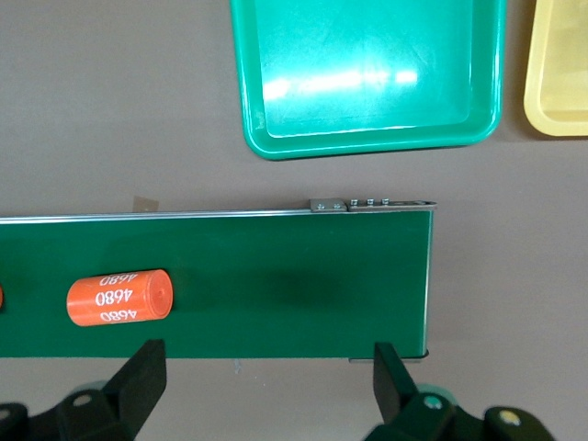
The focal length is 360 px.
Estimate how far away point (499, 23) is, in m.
0.321
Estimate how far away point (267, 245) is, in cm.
33.4
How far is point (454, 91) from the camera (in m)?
0.358
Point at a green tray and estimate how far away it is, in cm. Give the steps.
Location: (367, 145)
Endpoints: (238, 79), (503, 79)
Size in the image = 503 - 238 = 265 px
True size ≈ 25.3 cm
Distance from the camera = focal length · true size / size in the image = 360 · 25.3 / 265 = 34.4 cm
